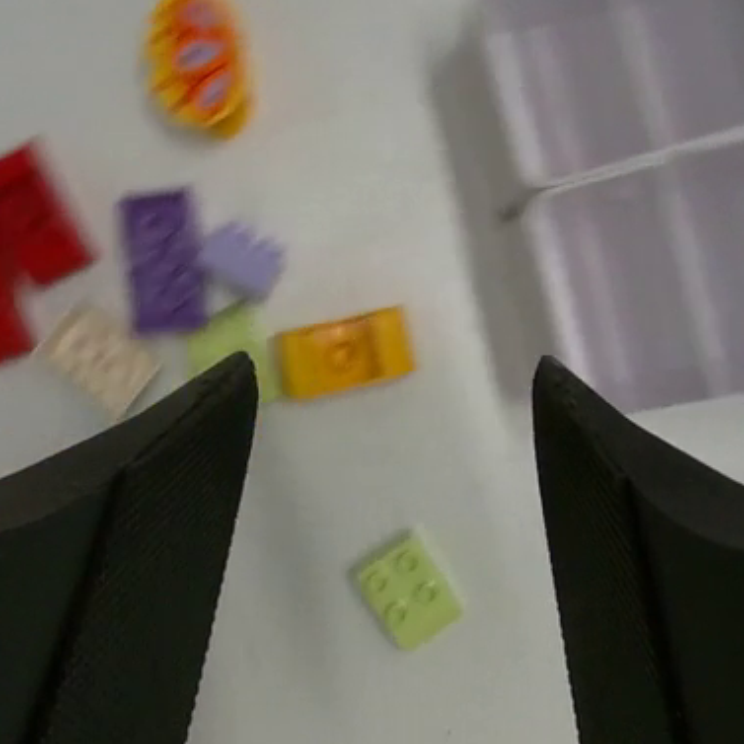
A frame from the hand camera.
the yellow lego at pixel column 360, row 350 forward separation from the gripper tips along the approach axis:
11.8 centimeters
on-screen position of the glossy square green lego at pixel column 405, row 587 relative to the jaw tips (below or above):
Below
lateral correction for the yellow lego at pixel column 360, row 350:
Left: 2.4 centimeters
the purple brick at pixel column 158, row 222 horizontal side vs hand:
Left
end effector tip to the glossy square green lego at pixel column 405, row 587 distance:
22.7 centimeters
